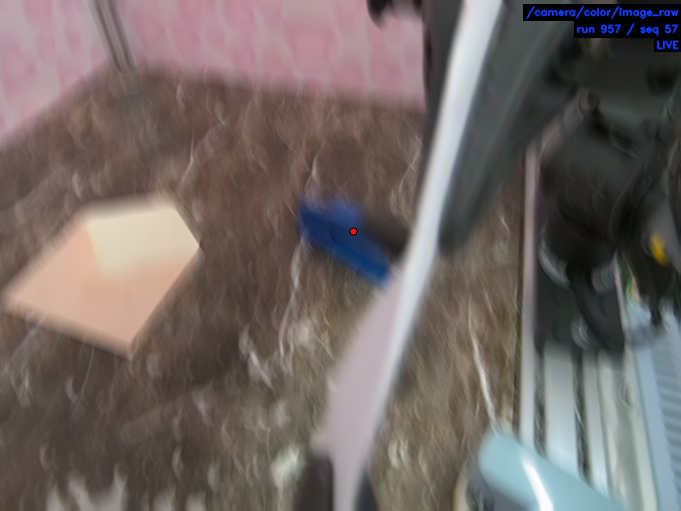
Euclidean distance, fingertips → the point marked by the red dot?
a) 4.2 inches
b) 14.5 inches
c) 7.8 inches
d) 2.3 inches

b

